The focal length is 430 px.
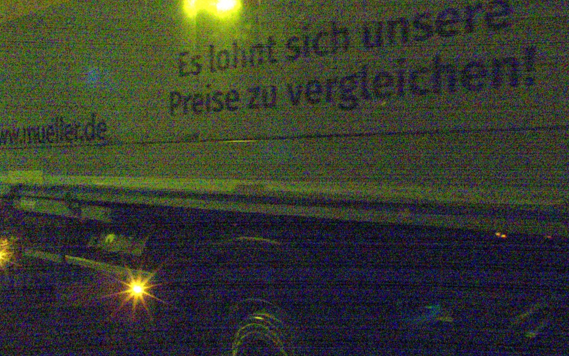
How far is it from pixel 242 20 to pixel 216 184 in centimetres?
77

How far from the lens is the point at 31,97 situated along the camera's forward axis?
3.16 metres

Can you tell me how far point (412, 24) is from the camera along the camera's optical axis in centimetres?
160

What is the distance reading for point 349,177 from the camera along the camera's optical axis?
1633 millimetres

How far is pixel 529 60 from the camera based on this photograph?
1.30 meters

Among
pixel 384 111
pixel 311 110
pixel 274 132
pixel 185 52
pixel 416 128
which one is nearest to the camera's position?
pixel 416 128

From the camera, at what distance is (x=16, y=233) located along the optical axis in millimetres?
5359

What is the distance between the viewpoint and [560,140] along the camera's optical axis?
1258mm

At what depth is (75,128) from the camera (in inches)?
109

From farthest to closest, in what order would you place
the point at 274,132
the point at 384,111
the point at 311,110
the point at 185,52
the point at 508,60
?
the point at 185,52, the point at 274,132, the point at 311,110, the point at 384,111, the point at 508,60

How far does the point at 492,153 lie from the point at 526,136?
0.37 feet

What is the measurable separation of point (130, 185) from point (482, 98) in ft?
6.16

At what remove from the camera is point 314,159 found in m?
1.91

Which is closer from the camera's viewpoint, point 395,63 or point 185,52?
point 395,63

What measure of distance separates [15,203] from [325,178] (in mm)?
2856

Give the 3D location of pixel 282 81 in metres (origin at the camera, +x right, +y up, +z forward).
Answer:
(-0.01, 0.41, 1.89)

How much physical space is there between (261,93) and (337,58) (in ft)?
1.45

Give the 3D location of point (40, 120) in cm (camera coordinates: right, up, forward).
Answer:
(-173, 39, 310)

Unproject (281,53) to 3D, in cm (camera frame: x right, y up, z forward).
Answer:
(-1, 55, 195)

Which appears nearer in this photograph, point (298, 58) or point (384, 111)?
point (384, 111)

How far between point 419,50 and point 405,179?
445mm

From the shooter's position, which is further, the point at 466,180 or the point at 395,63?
the point at 395,63

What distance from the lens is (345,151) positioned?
1657 mm
